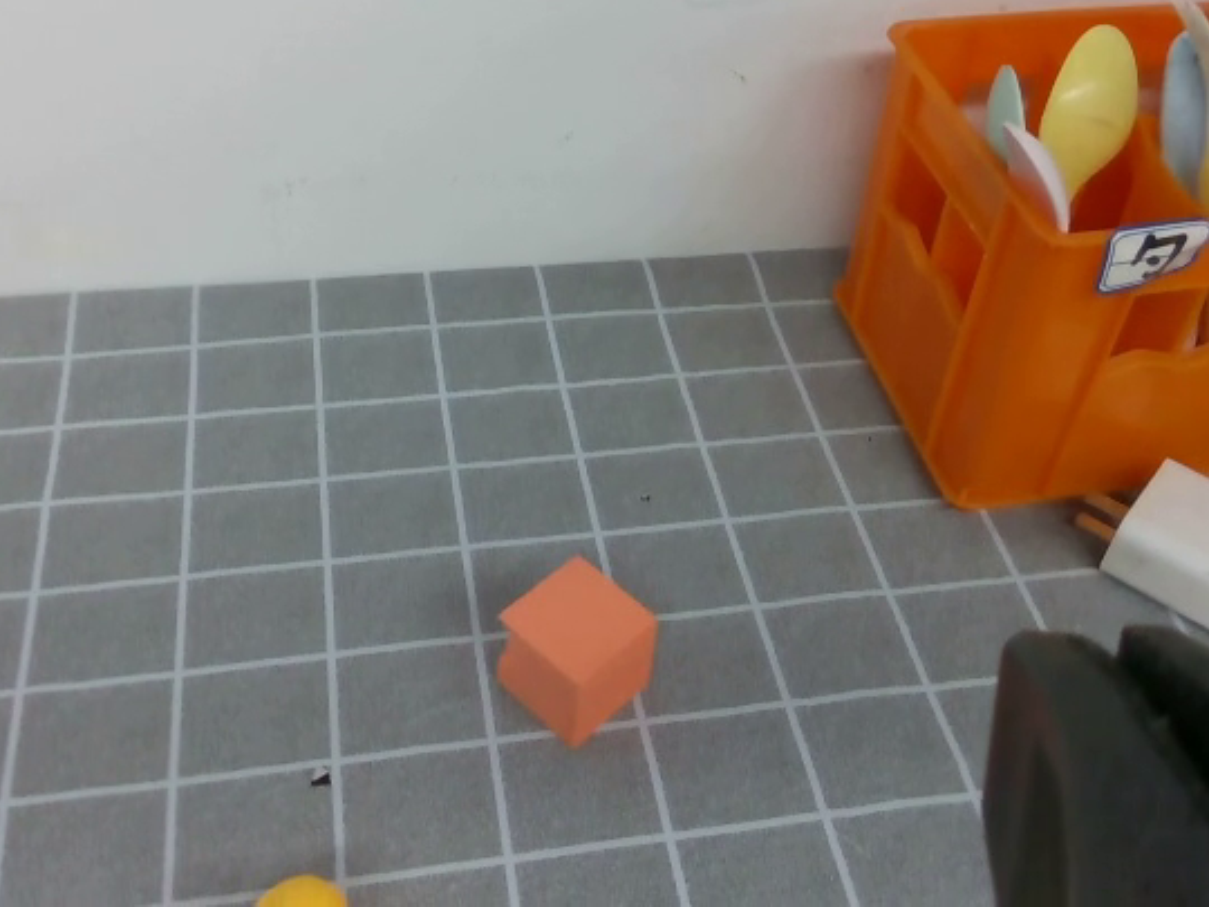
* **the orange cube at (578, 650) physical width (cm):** 5
